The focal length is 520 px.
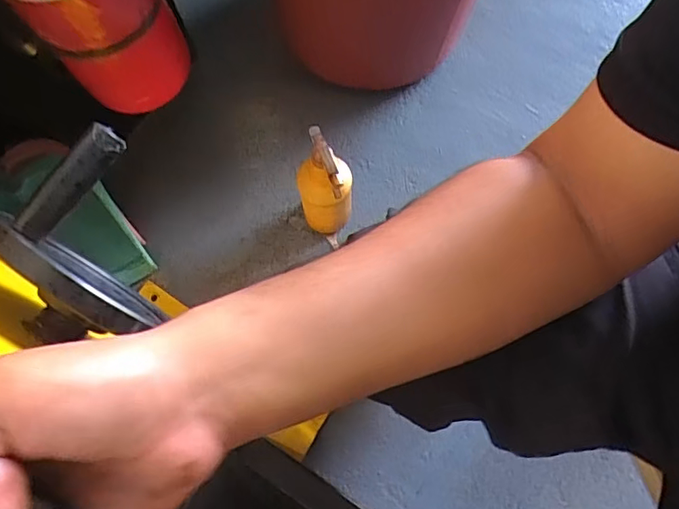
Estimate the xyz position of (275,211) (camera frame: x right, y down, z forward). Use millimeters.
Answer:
(-120, -80, 972)

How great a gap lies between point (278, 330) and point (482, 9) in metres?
0.973

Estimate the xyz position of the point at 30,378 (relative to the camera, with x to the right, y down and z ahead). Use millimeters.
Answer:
(-106, 43, 178)

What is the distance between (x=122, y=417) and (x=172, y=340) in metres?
0.035

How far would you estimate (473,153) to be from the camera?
1059mm

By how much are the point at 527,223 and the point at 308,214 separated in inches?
24.17

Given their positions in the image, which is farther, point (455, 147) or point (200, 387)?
point (455, 147)

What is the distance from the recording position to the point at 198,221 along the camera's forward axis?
939 millimetres

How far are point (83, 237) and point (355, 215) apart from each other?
47.4cm

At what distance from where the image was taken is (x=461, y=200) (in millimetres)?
277

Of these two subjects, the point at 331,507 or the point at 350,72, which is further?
the point at 350,72

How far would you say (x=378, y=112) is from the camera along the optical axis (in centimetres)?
102.1

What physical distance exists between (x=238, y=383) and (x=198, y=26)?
0.943 meters

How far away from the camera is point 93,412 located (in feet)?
0.606

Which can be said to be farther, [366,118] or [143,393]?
[366,118]

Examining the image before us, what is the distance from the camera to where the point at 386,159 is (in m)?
0.996

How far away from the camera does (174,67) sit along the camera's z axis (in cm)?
71.6

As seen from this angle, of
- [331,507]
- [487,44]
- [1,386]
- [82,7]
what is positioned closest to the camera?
[1,386]

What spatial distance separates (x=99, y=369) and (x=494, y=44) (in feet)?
3.380

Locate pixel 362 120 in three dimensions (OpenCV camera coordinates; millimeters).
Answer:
(44, -260, 1011)

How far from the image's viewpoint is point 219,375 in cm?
21.6

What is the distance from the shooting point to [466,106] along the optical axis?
40.37 inches

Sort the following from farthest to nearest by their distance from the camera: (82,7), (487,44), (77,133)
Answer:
1. (487,44)
2. (77,133)
3. (82,7)
